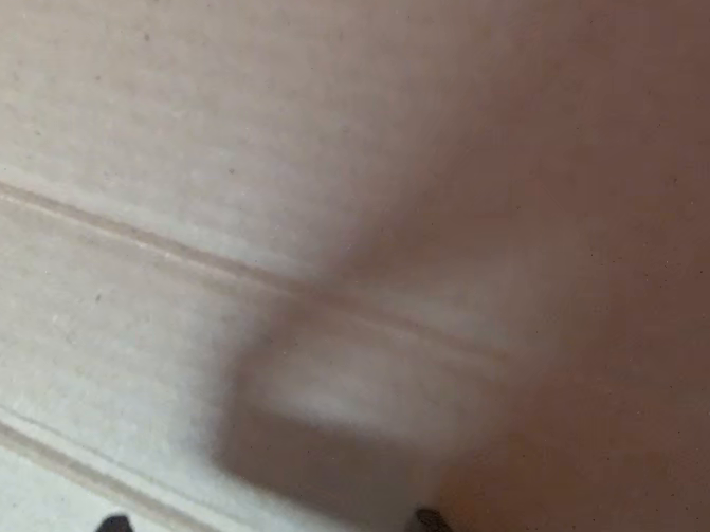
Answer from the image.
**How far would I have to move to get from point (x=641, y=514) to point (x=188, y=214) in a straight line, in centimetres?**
6.7 cm

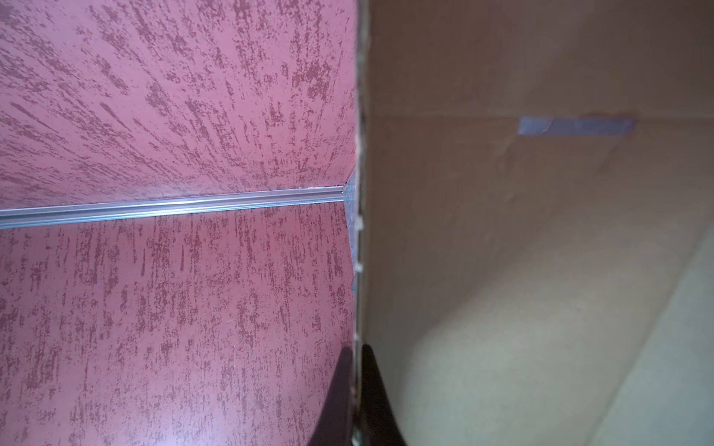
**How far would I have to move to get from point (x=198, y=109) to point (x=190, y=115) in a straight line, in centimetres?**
2.1 cm

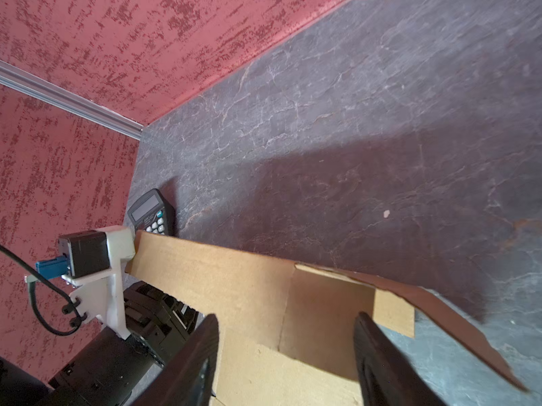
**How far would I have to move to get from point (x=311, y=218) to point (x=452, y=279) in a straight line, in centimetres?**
14.3 cm

